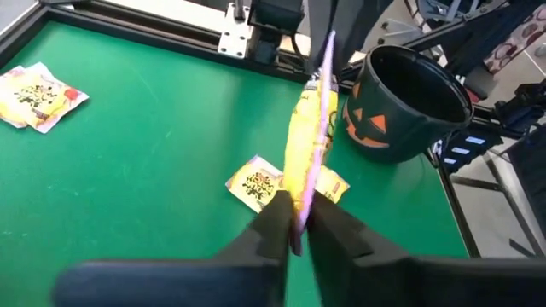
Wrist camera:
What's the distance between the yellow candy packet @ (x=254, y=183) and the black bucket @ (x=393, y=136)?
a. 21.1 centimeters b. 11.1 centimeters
a. 21.1 centimeters
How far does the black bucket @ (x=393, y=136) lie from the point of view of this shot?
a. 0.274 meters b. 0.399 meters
b. 0.399 meters
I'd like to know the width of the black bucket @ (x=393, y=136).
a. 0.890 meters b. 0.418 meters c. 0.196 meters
c. 0.196 meters
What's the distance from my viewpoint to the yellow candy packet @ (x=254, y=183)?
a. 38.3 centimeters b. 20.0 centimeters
a. 38.3 centimeters
